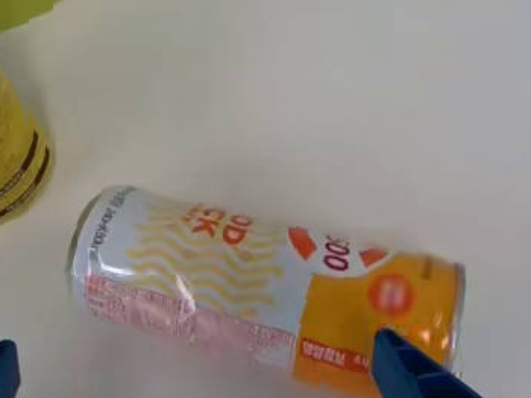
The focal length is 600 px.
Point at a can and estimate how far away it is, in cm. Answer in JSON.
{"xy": [301, 304], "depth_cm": 18.9}
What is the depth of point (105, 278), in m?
0.211
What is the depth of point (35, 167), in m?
0.278
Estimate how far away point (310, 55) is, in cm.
29.7
